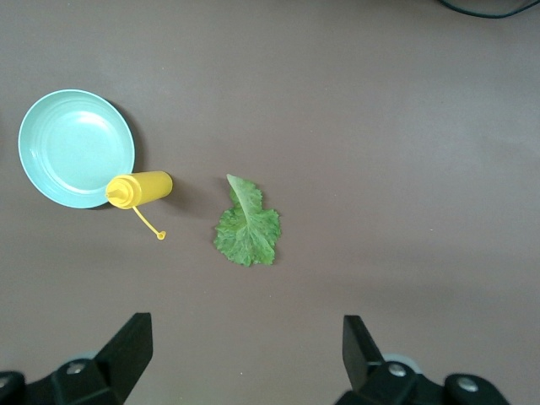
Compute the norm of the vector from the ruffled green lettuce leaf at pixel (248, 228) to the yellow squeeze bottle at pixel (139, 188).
19.6 centimeters

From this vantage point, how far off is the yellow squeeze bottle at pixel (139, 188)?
44.5 centimeters

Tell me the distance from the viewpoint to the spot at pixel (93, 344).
62.9 centimeters

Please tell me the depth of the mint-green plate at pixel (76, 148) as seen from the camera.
56.6 centimeters

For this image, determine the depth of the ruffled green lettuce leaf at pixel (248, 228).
56.6 centimeters

